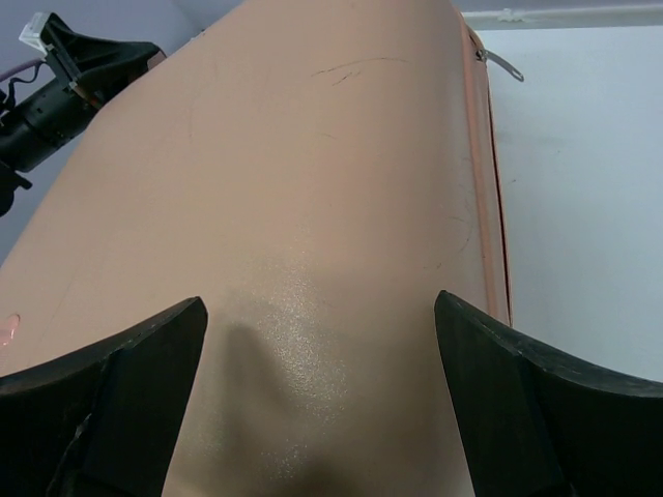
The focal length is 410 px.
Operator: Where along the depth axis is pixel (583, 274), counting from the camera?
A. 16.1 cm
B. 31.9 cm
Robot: B
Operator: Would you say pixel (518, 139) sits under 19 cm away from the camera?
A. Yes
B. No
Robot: B
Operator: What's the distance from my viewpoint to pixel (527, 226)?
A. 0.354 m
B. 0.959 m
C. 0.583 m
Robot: A
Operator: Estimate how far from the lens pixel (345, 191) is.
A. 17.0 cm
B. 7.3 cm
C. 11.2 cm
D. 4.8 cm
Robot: A
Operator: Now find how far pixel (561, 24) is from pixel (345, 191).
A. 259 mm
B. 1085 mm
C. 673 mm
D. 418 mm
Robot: D
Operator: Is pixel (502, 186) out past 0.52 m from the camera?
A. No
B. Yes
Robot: A
